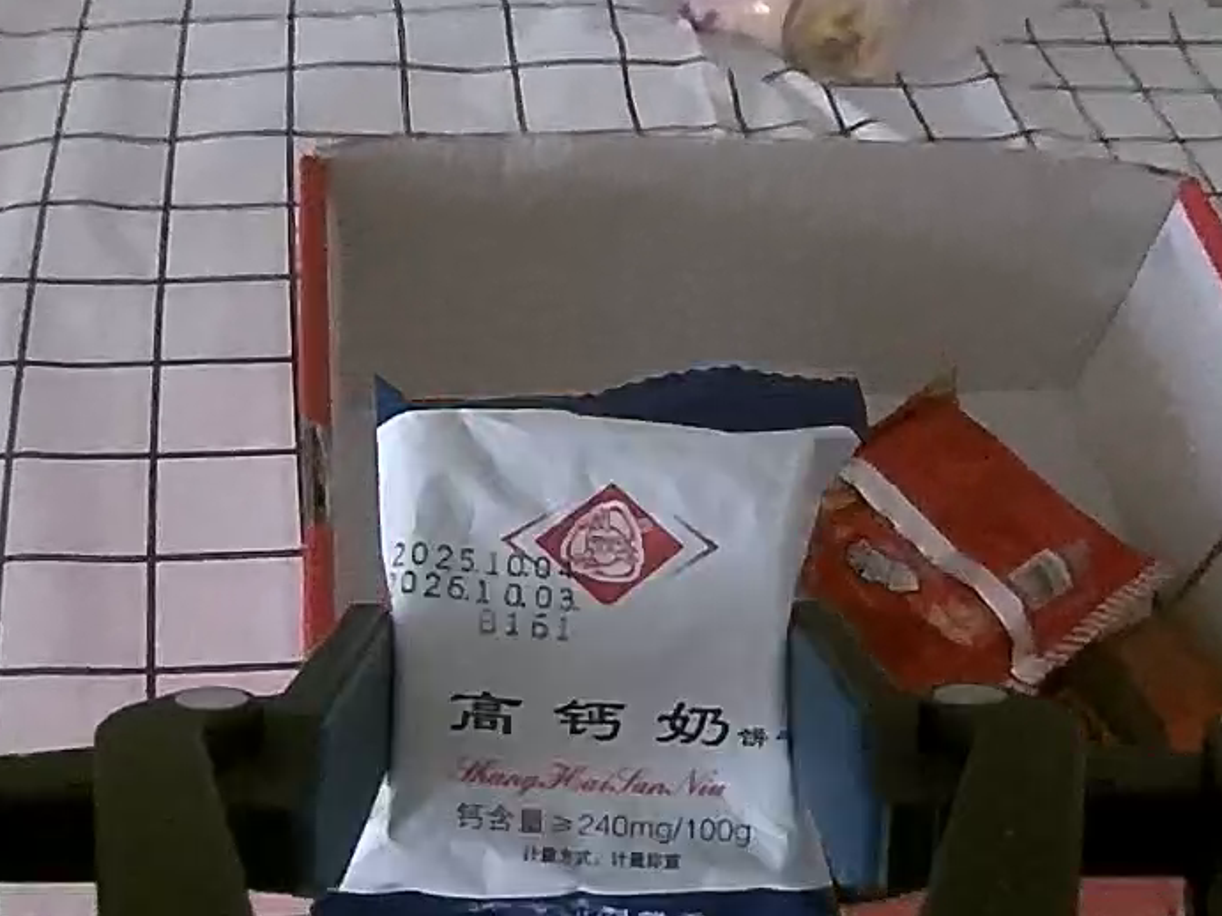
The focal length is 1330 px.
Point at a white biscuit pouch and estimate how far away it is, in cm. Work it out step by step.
Position in the image: (603, 609)
Endpoints: (584, 897), (606, 418)
Span in pixels = √((606 − 584)² + (897 − 418)²) = 480 px
Real span ≈ 5.5 cm
Depth = focal length × real span ÷ span in pixels = 1330 × 5.5 ÷ 480 = 15.2 cm
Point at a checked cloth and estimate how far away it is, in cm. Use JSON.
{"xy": [110, 239], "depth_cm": 45.7}
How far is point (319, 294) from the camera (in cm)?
31.9
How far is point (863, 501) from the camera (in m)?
0.387
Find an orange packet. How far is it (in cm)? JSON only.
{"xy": [977, 556], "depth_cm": 37.1}
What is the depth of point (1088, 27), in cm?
65.0
